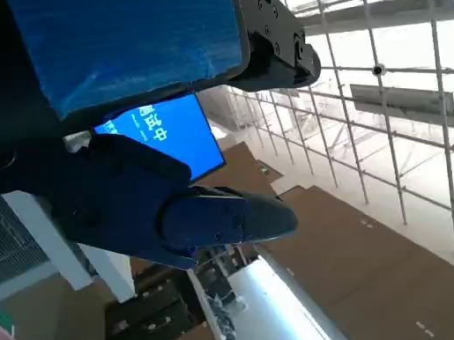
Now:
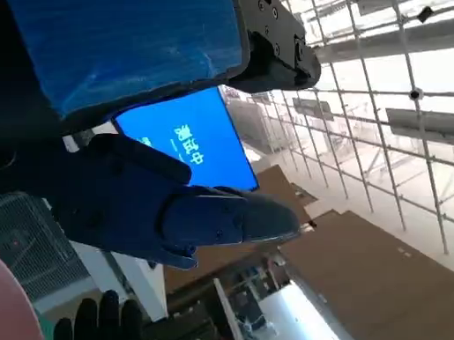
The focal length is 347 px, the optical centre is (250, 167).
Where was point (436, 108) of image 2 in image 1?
[398, 84]
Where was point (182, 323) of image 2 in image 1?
[151, 302]
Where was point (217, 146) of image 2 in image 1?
[181, 122]
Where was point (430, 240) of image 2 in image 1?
[391, 212]
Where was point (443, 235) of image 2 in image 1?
[403, 207]
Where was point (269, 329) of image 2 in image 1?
[238, 303]
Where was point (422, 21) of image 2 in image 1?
out of view
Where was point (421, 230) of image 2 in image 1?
[383, 202]
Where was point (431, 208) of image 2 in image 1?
[392, 181]
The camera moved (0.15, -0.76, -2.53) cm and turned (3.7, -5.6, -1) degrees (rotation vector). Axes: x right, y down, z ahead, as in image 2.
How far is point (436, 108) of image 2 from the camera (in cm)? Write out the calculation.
Match in image 1: (398, 84)
Lens distortion: small
Corrected for the turn = (398, 84) rotated by (-3.7, 5.6, 1) degrees = (439, 107)
Shift in x = 439 - 436 = 3 px, too small to triangulate
Depth by eye ≈ 292.7 cm
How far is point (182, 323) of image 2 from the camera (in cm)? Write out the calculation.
Match in image 1: (151, 302)
Lens distortion: small
Corrected for the turn = (151, 302) rotated by (-3.7, 5.6, 1) degrees = (182, 324)
Shift in y = 324 - 323 = 1 px, too small to triangulate
Depth by eye ≈ 282.2 cm
